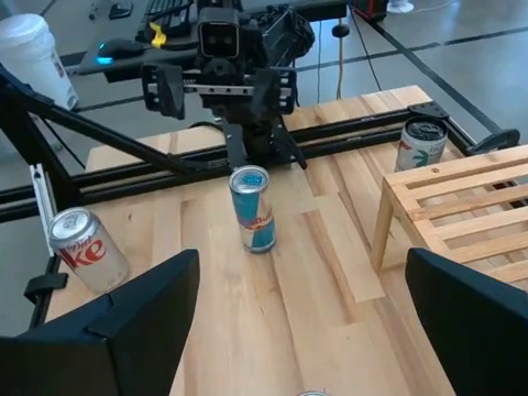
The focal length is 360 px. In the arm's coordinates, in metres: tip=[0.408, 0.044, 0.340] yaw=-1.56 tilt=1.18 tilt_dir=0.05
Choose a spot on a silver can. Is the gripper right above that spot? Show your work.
Silver can: at (81, 242)
Spot straight below the gripper: below the image
Offset right in the image ≈ -0.281 m
Offset up in the image ≈ 0.225 m
Image right, in the arm's axes = (cos(yaw), sin(yaw)) = (cos(-1.56), sin(-1.56)) = (0.011, -1.000)
Image up, in the arm's axes = (-sin(yaw), cos(yaw)) = (1.000, 0.011)
Move = offset right × image right + offset up × image up = -0.281 × (0.011, -1.000) + 0.225 × (1.000, 0.011) = (0.222, 0.283) m
Target = tip + move = (0.408, 0.044) + (0.222, 0.283) = (0.630, 0.327) m
Length of the move = √(0.222² + 0.283²) = 0.360 m
Lined up (within 0.02 m)? 0.360 ≥ 0.02, so no
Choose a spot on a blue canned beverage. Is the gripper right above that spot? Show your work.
Blue canned beverage: at (250, 176)
Spot straight below the gripper: below the image
Offset right in the image ≈ -0.064 m
Offset up in the image ≈ 0.295 m
Image right, in the arm's axes = (cos(yaw), sin(yaw)) = (cos(-1.56), sin(-1.56)) = (0.011, -1.000)
Image up, in the arm's axes = (-sin(yaw), cos(yaw)) = (1.000, 0.011)
Move = offset right × image right + offset up × image up = -0.064 × (0.011, -1.000) + 0.295 × (1.000, 0.011) = (0.294, 0.067) m
Target = tip + move = (0.408, 0.044) + (0.294, 0.067) = (0.702, 0.111) m
Length of the move = √(0.294² + 0.067²) = 0.302 m
Lined up (within 0.02 m)? 0.302 ≥ 0.02, so no
